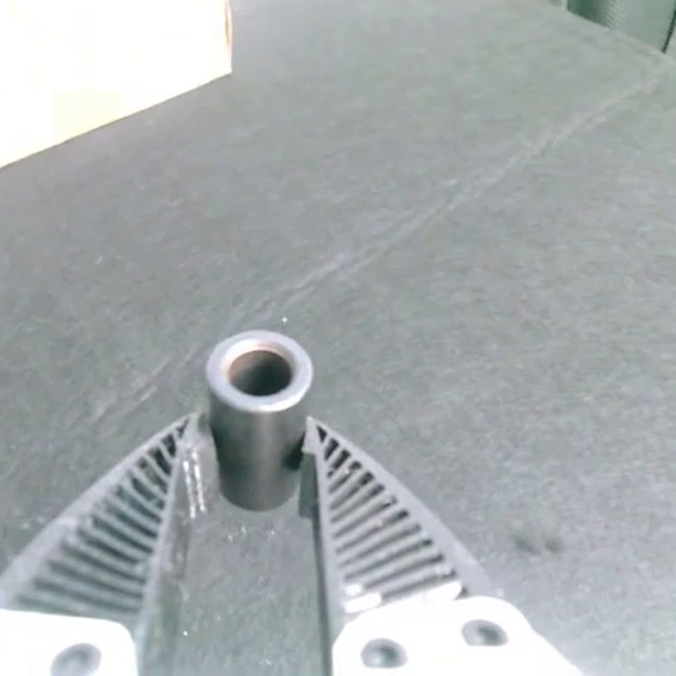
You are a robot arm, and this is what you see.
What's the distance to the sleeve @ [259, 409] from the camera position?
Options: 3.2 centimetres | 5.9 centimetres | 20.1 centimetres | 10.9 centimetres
10.9 centimetres
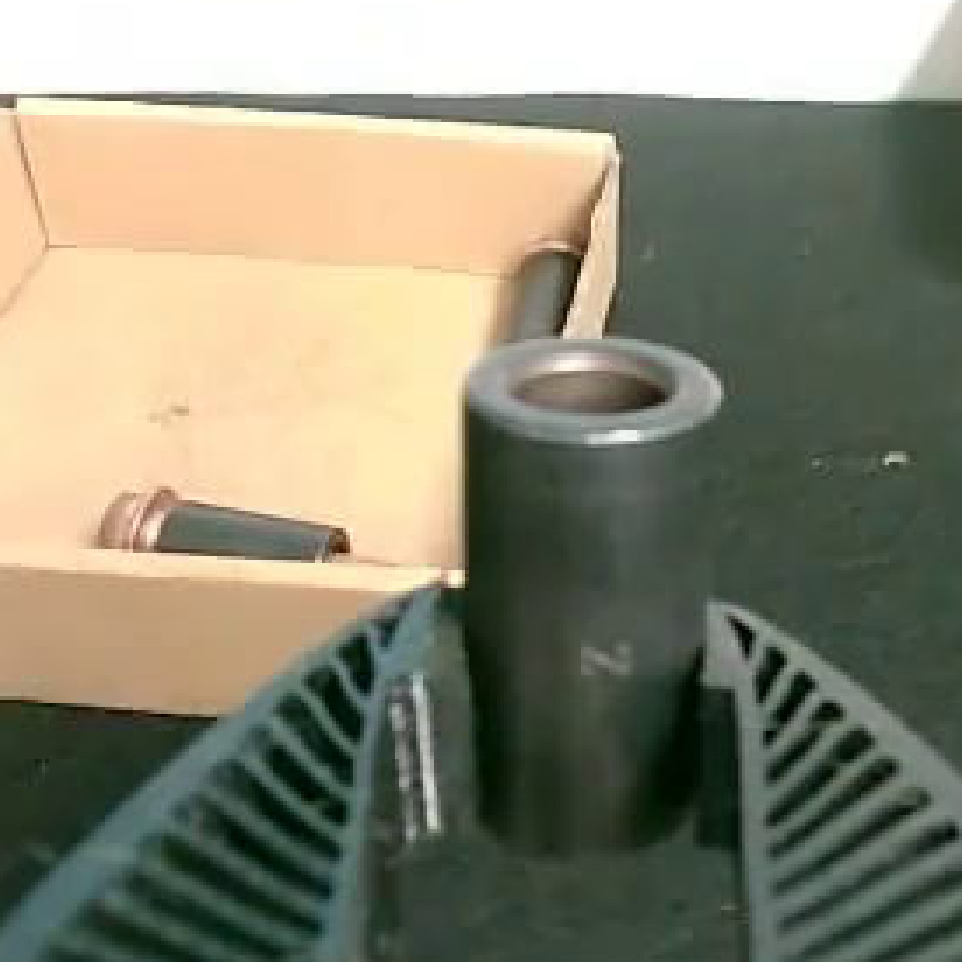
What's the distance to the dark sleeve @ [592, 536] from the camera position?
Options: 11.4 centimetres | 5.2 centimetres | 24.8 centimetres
11.4 centimetres
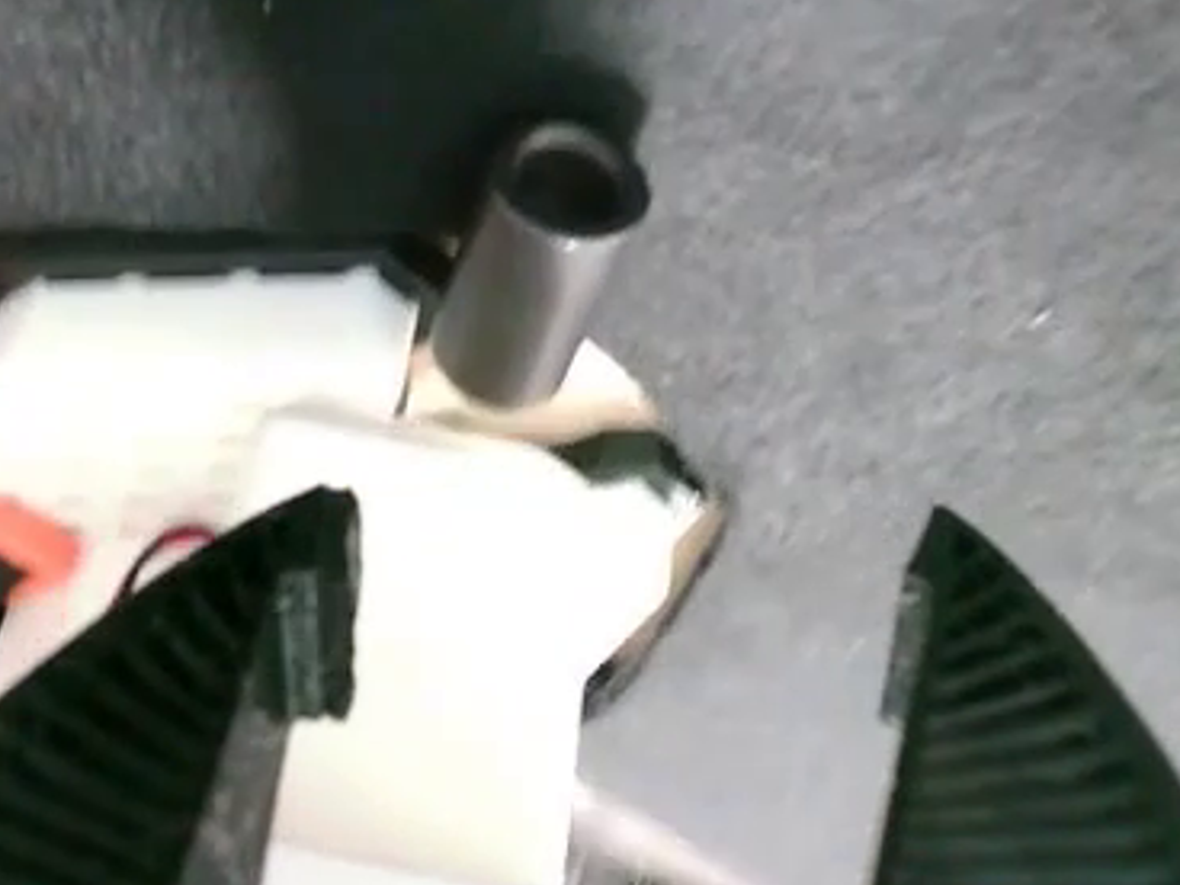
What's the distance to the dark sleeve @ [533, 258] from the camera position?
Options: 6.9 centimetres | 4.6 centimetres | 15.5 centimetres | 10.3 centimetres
15.5 centimetres
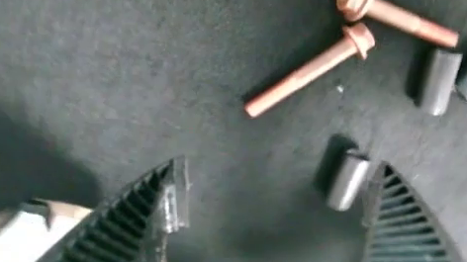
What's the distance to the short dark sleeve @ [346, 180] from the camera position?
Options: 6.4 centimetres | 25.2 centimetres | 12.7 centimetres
25.2 centimetres
